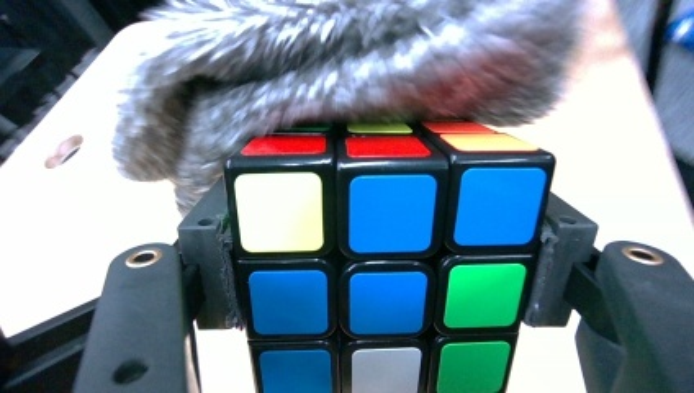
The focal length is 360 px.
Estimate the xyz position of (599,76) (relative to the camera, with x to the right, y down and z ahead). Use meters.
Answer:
(0.172, -0.081, 0.238)

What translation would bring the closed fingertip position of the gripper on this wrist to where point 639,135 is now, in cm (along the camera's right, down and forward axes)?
(16.1, -4.2, 9.3)

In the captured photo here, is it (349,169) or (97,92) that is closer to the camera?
(349,169)

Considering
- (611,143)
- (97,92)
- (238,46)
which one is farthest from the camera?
(97,92)

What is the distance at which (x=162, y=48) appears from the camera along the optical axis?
8.5 centimetres

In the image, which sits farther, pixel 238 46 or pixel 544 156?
pixel 238 46

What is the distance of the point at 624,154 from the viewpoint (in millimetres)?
201

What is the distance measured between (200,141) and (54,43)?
2.033 metres

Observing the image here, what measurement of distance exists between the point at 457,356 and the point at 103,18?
5.173ft

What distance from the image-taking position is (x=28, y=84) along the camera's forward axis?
58.35 inches

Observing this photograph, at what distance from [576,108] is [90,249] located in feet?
1.210

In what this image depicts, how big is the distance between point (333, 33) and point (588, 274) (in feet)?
0.247

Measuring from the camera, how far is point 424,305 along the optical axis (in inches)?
3.02

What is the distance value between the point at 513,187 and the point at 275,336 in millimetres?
60

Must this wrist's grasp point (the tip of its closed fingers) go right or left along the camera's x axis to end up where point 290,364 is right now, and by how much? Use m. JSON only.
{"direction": "left", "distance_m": 0.023}

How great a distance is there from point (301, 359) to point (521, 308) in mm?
51

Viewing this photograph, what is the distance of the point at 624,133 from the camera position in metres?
0.209

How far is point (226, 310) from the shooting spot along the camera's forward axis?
78mm

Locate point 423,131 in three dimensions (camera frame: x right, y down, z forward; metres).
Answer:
(0.019, -0.016, 0.086)

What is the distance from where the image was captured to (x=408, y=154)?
0.069m

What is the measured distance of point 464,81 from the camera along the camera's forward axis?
3.34 inches

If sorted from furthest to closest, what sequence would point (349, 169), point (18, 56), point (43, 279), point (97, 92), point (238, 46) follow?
point (18, 56), point (97, 92), point (43, 279), point (238, 46), point (349, 169)

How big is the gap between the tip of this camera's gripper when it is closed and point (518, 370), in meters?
0.107

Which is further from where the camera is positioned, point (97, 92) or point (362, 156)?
point (97, 92)

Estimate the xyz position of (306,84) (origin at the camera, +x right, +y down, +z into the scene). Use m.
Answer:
(-0.010, -0.029, 0.093)

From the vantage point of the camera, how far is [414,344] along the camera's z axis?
80 millimetres

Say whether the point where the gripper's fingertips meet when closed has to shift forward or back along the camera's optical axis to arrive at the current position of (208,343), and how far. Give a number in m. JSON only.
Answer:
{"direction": "forward", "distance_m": 0.093}
